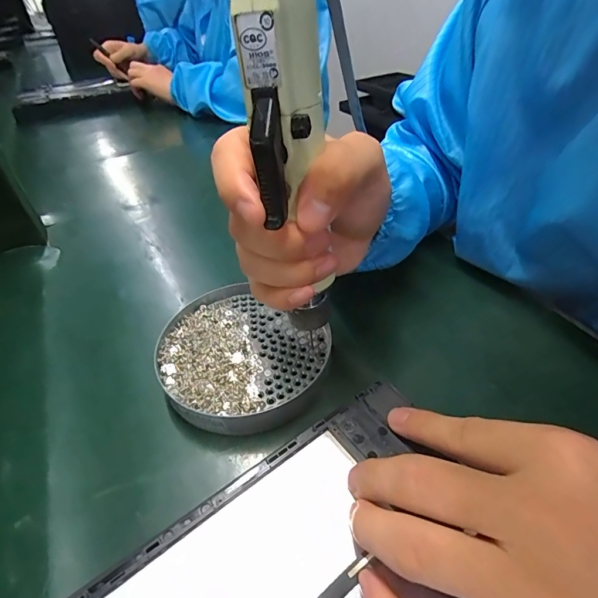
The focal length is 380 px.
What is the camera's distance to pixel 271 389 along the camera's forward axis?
0.233m

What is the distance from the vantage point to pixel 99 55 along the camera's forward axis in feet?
2.639

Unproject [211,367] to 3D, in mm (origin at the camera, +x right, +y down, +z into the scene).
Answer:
(-55, 43, 242)

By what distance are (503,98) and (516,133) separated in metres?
0.022

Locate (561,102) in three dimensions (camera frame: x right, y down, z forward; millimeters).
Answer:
(140, -105, 204)

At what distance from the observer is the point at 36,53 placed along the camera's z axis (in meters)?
1.435

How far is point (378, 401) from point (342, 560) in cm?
7.5

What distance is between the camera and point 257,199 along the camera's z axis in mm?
154

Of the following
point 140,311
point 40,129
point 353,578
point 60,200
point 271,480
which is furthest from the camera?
point 40,129

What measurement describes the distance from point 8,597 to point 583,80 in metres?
0.361

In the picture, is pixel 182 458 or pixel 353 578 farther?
pixel 182 458

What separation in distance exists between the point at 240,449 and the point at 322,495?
6.2 centimetres

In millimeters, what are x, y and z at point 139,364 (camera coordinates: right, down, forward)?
(-111, 46, 267)

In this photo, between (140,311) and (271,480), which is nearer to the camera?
(271,480)

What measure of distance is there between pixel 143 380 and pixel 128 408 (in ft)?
0.069

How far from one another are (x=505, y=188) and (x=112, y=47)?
89.9 cm

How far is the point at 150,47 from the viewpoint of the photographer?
0.894 metres

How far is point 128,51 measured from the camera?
2.747ft

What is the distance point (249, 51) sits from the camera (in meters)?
0.133

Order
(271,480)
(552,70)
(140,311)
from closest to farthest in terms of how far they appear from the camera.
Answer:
1. (271,480)
2. (552,70)
3. (140,311)

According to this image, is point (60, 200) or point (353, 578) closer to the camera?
point (353, 578)

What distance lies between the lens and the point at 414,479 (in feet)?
0.444

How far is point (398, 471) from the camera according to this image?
0.143 m
